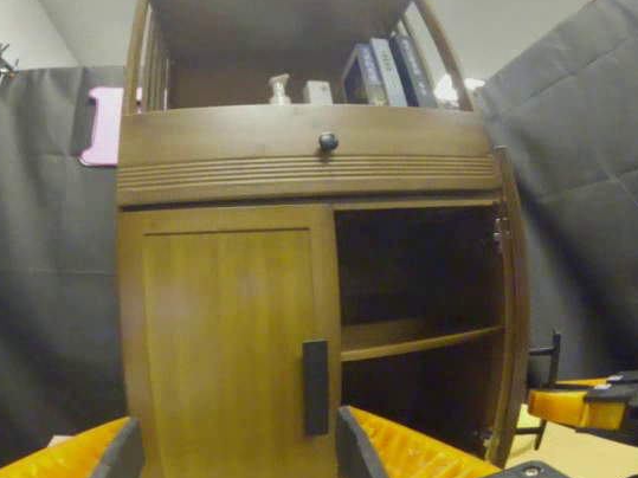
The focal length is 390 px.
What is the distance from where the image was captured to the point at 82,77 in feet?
3.508

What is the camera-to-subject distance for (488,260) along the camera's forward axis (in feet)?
1.966

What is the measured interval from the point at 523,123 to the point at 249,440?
159.4cm

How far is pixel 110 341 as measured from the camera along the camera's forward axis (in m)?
0.943

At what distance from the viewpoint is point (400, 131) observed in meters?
0.562

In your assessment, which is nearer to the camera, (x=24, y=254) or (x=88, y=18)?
(x=24, y=254)

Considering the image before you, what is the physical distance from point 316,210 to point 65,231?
0.860 meters

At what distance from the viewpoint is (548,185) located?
121.8 cm

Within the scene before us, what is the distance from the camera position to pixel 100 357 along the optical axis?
3.008 feet

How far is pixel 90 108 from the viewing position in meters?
1.059

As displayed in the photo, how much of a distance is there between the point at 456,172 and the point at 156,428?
0.610 metres

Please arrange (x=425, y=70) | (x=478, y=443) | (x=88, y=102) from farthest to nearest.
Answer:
(x=88, y=102), (x=425, y=70), (x=478, y=443)

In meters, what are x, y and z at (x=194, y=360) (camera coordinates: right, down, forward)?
(-0.154, 0.180, 0.446)

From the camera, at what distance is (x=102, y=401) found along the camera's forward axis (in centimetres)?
89.3

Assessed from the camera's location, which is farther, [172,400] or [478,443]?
[478,443]

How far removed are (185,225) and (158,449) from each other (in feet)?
1.191

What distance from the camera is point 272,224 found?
1.621ft

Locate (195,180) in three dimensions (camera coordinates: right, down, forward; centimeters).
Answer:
(-16.3, -9.0, 48.2)

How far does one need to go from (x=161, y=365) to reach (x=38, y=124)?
109.3 centimetres

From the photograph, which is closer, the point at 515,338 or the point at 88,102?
the point at 515,338

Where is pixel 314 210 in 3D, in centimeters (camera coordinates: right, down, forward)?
(-0.6, -4.4, 51.1)

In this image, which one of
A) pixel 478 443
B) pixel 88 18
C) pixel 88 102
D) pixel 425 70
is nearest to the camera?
pixel 478 443

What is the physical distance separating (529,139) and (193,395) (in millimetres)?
1536
